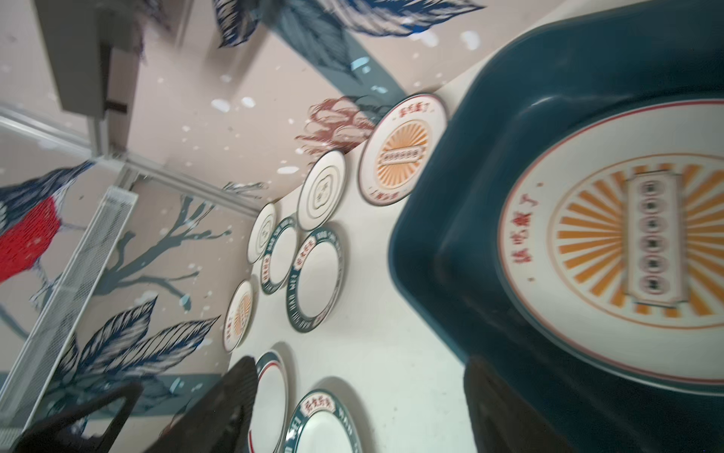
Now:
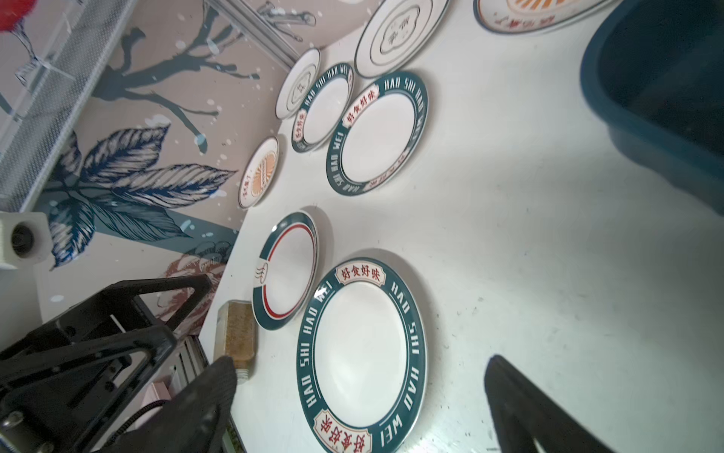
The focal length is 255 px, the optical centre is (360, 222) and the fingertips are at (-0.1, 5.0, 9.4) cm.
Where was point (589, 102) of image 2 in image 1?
[395, 283]
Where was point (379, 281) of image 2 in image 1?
[331, 408]
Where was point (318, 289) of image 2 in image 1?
[290, 427]
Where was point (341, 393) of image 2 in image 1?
out of view
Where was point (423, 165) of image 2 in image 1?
[348, 299]
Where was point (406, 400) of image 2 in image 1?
out of view
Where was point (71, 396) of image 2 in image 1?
out of view
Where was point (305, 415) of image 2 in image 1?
out of view
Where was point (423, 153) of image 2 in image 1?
[345, 290]
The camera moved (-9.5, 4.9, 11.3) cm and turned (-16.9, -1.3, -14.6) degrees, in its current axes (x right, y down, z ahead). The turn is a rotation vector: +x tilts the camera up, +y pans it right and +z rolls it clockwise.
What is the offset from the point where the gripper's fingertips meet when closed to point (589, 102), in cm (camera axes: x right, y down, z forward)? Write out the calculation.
Same point in image 1: (395, 283)
Lens distortion: small
Corrected for the turn = (395, 283) rotated by (16.9, 1.3, 14.6) degrees = (393, 215)
Parallax in x = 393 - 589 = -196 px
Pixels from centre = 393 - 360 = 33 px
Depth = (focal length · move right - pixels from centre · move ahead) / parallax = (255 · (-9.5) - 33 · 11.3) / (-196) = (-2422.5 - 372.9) / (-196) = -2795.4 / (-196) = 14.3 cm
Right of the camera ≈ 12.9 cm
Down from the camera ≈ -6.3 cm
From the fingertips = (right, down, depth) - fingertips = (12.9, -6.3, 14.3) - (-0.1, 5.0, 9.4) = (13.0, -11.3, 4.9) cm
Between the fingers? no
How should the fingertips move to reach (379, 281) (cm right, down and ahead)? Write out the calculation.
Same point in image 1: (331, 408)
Lens distortion: small
Corrected for the turn = (331, 408) rotated by (16.9, 1.3, 14.6) degrees = (310, 301)
Parallax in x = 310 - 379 = -69 px
Pixels from centre = 310 - 360 = -50 px
Depth = (focal length · move right - pixels from centre · move ahead) / parallax = (255 · (-9.5) - (-50) · 11.3) / (-69) = (-2422.5 - (-565)) / (-69) = -1857.5 / (-69) = 26.9 cm
Right of the camera ≈ 2.0 cm
Down from the camera ≈ 5.9 cm
From the fingertips = (right, down, depth) - fingertips = (2.0, 5.9, 26.9) - (-0.1, 5.0, 9.4) = (2.1, 0.9, 17.5) cm
Between the fingers? no
